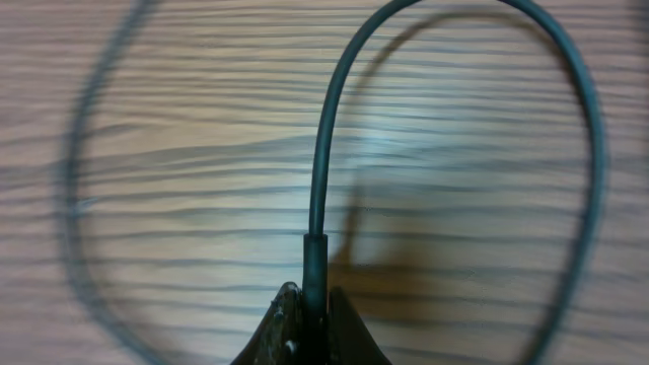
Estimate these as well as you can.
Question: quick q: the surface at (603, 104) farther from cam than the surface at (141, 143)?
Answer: no

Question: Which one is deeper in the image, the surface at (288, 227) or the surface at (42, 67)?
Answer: The surface at (42, 67) is the farther one.

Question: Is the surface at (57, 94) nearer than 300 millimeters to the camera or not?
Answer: yes

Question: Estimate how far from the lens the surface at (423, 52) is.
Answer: The depth is 126 millimeters.

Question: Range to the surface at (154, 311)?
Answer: Roughly 133 millimeters.

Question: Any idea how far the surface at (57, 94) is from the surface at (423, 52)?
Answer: Roughly 165 millimeters.

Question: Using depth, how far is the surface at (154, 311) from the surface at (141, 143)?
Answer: The distance is about 71 millimeters.

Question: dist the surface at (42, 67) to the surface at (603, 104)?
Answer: Straight line: 237 millimeters.

